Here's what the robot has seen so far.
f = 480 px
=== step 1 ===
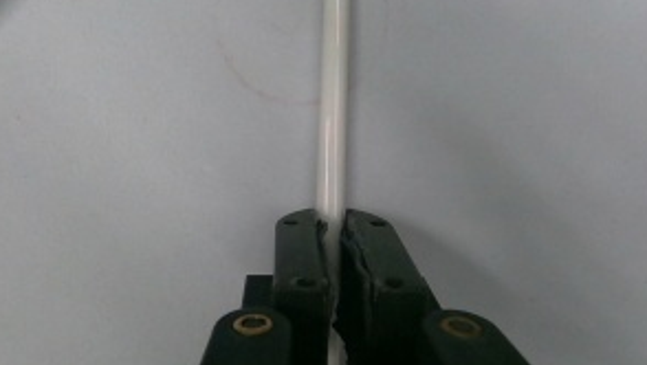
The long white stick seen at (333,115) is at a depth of 10.8 cm.
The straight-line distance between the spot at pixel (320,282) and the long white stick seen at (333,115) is 4.9 cm.
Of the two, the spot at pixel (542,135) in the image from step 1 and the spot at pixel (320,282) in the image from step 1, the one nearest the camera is the spot at pixel (320,282) in the image from step 1.
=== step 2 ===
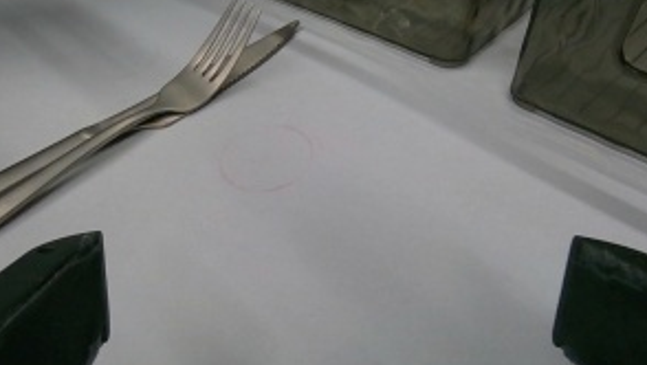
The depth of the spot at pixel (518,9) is 24.7 cm.
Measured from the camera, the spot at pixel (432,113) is 20.9 cm away.
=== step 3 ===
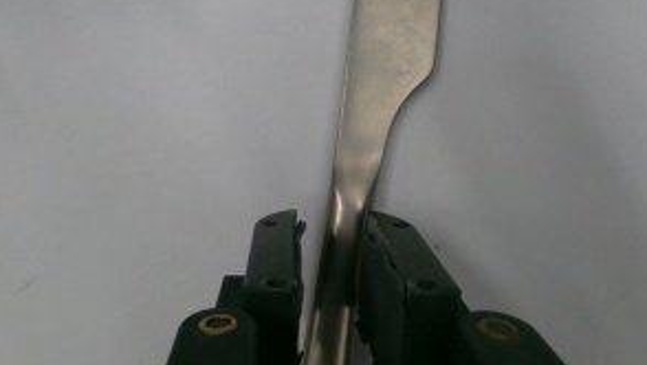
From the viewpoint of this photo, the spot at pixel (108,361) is 11.5 cm away.
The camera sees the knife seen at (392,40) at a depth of 12.1 cm.
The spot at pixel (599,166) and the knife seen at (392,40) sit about 5.7 cm from each other.
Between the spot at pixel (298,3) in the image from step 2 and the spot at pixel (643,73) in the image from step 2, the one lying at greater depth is the spot at pixel (298,3) in the image from step 2.
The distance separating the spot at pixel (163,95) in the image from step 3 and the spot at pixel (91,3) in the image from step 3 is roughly 3.2 cm.
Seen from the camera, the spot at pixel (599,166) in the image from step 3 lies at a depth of 11.7 cm.
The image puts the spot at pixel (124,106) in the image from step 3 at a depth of 12.1 cm.
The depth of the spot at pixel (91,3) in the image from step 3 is 12.4 cm.
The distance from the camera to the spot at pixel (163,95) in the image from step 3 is 12.1 cm.
